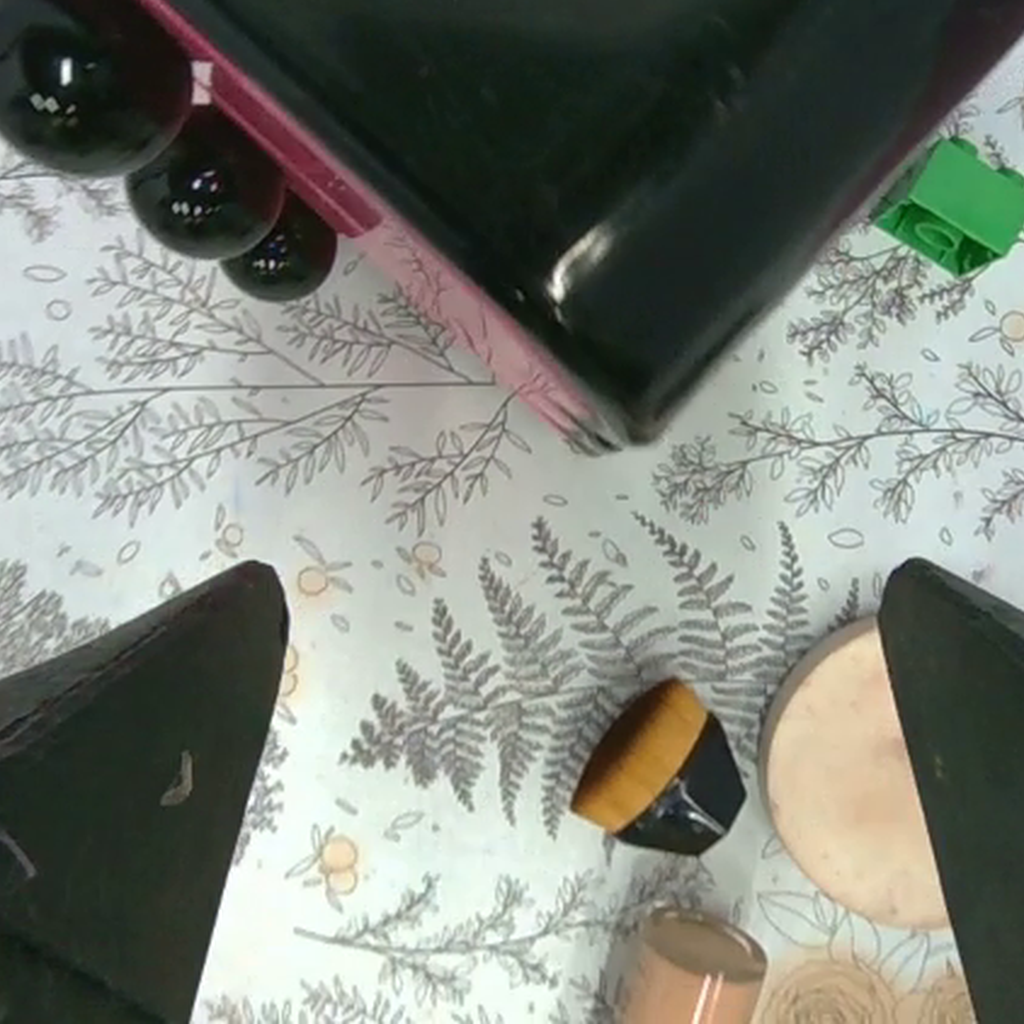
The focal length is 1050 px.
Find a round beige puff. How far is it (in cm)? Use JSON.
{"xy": [838, 770], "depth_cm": 29.8}
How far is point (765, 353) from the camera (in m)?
0.312
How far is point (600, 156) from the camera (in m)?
0.125
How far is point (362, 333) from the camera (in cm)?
30.6
